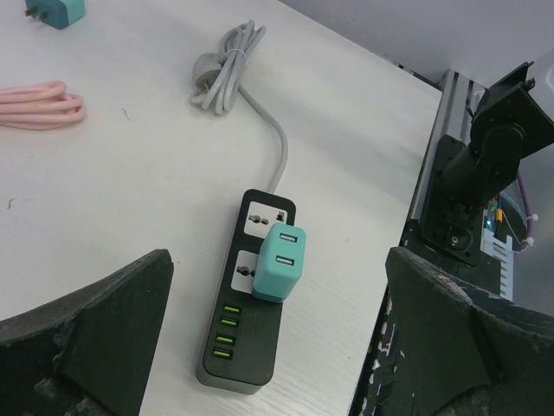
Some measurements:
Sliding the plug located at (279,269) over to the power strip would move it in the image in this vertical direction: down.
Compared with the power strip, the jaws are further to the right in the image.
